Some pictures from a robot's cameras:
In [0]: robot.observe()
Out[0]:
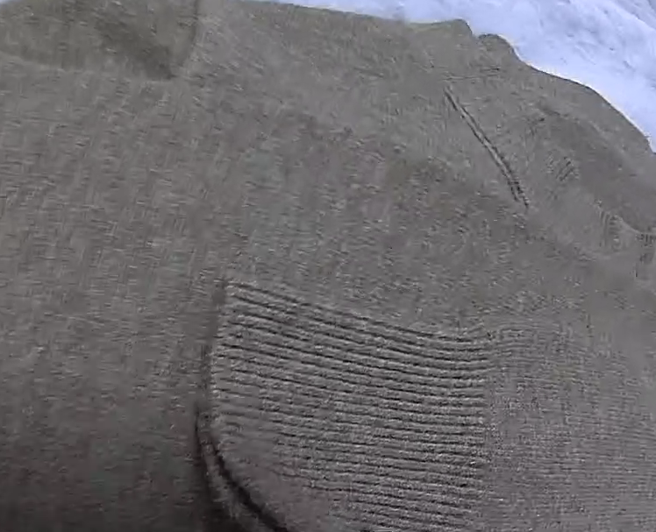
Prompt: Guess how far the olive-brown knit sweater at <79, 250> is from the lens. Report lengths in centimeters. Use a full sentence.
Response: The olive-brown knit sweater at <79, 250> is at a depth of 11 cm.

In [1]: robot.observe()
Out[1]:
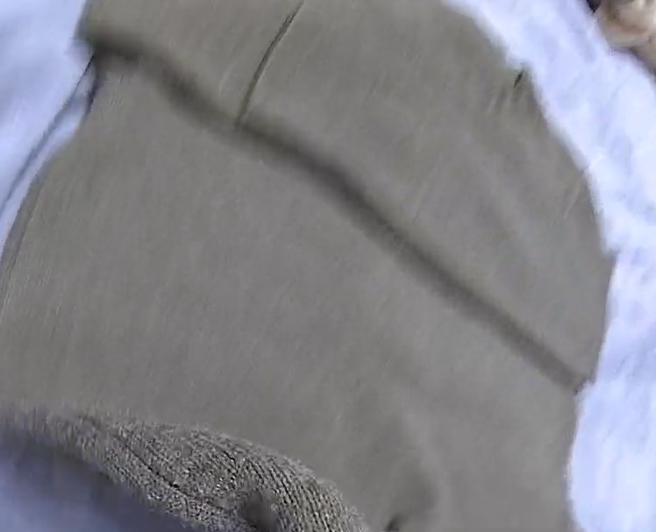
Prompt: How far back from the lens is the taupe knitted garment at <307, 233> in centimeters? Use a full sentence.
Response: The camera is separated from the taupe knitted garment at <307, 233> by 28 cm.

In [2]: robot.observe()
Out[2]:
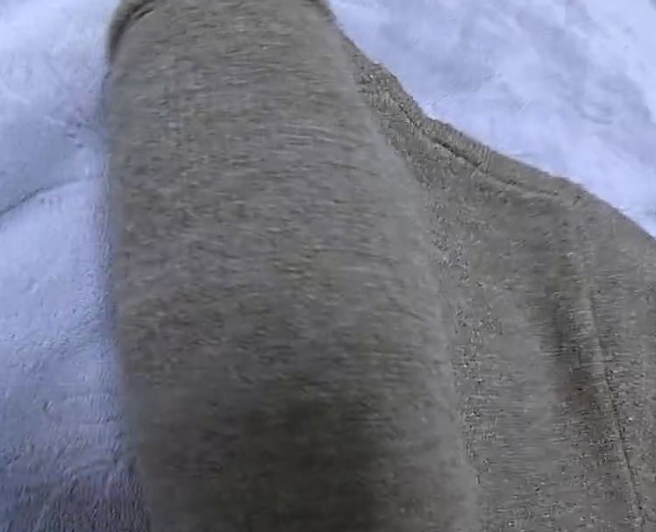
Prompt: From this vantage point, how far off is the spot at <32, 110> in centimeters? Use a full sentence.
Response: The depth of the spot at <32, 110> is 10 cm.

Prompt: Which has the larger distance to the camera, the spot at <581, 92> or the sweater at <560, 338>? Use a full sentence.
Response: Measured from the camera, the farther of the spot at <581, 92> and the sweater at <560, 338> is the spot at <581, 92>.

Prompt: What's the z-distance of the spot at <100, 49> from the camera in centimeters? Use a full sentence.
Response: The scene depth at the spot at <100, 49> is 11 cm.

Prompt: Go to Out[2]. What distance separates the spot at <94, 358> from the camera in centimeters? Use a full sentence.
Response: Seen from the camera, the spot at <94, 358> lies at a depth of 10 cm.

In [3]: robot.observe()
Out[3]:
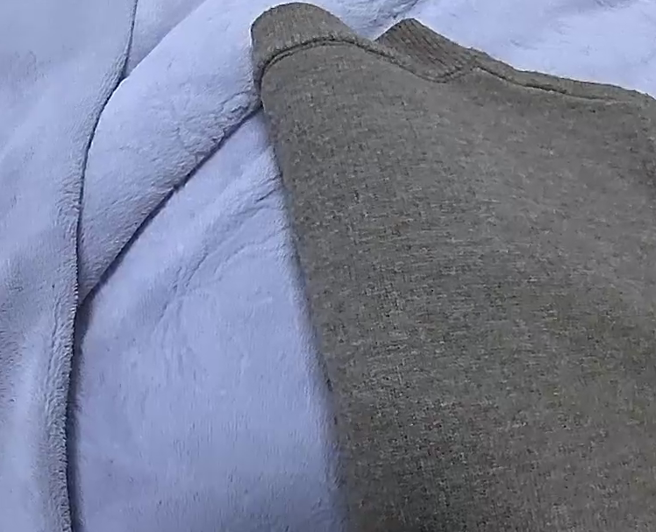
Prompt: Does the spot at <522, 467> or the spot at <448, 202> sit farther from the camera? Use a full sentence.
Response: Measured from the camera, the farther of the spot at <522, 467> and the spot at <448, 202> is the spot at <448, 202>.

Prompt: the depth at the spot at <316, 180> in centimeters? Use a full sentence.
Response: The spot at <316, 180> sits 15 cm from the camera.

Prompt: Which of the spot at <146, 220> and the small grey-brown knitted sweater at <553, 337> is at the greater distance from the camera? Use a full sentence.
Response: In terms of distance to the camera, between the spot at <146, 220> and the small grey-brown knitted sweater at <553, 337> the larger belongs to the spot at <146, 220>.

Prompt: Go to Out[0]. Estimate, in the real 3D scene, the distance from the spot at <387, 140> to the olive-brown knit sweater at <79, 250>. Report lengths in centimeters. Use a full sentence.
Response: The distance of the spot at <387, 140> from the olive-brown knit sweater at <79, 250> is about 9 cm.

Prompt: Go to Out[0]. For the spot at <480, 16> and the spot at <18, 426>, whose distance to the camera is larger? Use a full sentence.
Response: Between the spot at <480, 16> and the spot at <18, 426>, the more distant from the lens is the spot at <480, 16>.

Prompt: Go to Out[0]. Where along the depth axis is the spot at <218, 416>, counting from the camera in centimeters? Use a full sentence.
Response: The camera is separated from the spot at <218, 416> by 11 cm.

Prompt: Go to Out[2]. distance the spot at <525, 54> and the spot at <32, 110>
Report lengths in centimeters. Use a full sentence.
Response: Measured in 3D, the distance from the spot at <525, 54> to the spot at <32, 110> is 17 cm.

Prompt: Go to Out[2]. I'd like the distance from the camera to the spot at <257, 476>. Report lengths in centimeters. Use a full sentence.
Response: The spot at <257, 476> sits 7 cm from the camera.

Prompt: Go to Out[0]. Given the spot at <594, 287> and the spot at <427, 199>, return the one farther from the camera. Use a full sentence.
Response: For the spot at <594, 287> versus the spot at <427, 199>, the deeper object is the spot at <594, 287>.

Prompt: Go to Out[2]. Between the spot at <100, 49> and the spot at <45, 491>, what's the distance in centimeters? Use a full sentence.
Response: From the spot at <100, 49> to the spot at <45, 491> it is 10 cm.

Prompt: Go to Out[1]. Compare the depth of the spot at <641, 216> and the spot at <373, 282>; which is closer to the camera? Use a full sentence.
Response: Of the spot at <641, 216> and the spot at <373, 282>, nearest the camera position is the spot at <373, 282>.

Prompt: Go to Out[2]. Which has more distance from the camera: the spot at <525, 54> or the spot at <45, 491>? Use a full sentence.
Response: Given the spot at <45, 491> and the spot at <525, 54>, the farther one from the lens is the spot at <525, 54>.

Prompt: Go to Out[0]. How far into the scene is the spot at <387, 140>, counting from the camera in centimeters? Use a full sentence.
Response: Measured from the camera, the spot at <387, 140> is 16 cm away.

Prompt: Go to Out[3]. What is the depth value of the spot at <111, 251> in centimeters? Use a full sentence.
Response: The camera sees the spot at <111, 251> at a depth of 16 cm.

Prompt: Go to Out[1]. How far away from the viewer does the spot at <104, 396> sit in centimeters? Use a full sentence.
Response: The spot at <104, 396> appears at a camera distance of 20 cm.

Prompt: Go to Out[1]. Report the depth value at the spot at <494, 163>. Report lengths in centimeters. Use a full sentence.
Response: The camera is separated from the spot at <494, 163> by 40 cm.

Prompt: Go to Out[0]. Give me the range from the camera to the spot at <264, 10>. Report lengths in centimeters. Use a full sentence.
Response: The spot at <264, 10> sits 16 cm from the camera.

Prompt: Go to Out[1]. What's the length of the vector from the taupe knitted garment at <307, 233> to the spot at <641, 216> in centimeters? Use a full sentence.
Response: Between the taupe knitted garment at <307, 233> and the spot at <641, 216>, the distance is 48 cm.

